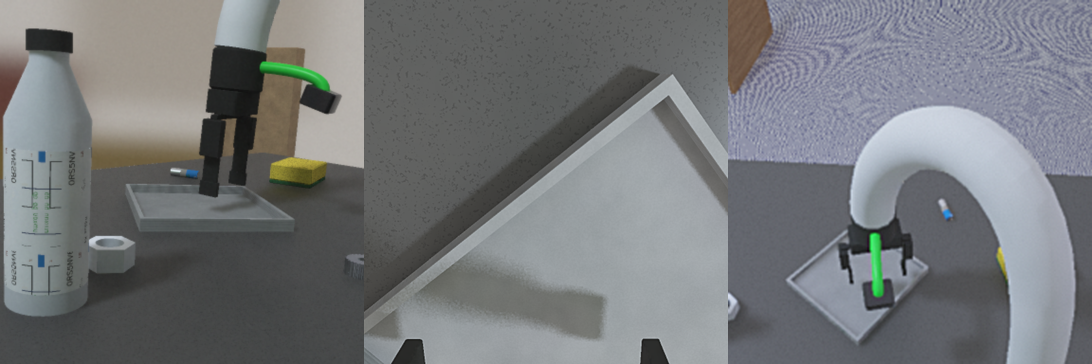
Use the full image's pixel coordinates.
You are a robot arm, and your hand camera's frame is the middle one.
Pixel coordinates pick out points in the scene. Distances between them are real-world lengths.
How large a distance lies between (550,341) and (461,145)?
0.100 meters

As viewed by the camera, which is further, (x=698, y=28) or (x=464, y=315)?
(x=464, y=315)

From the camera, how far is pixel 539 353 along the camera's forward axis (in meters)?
0.166

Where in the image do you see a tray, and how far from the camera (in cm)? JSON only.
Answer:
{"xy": [605, 260], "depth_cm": 15.0}

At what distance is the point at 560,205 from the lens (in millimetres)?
143

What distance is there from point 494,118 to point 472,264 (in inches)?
2.54

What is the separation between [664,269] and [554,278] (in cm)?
4.9

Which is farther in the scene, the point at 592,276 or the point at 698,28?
the point at 592,276

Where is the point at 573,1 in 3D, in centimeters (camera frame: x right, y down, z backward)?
(1.0, -6.4, -12.3)

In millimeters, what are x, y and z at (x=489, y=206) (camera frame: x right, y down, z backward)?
(-24, 10, -148)

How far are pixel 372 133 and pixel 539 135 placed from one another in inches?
2.60

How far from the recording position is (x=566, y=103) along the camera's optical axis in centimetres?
13.4

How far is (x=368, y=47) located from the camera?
0.130m

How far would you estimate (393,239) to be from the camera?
0.504ft

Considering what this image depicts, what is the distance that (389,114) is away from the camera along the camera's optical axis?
0.137 metres

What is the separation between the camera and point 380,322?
0.537 ft

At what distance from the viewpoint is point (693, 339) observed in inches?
6.35
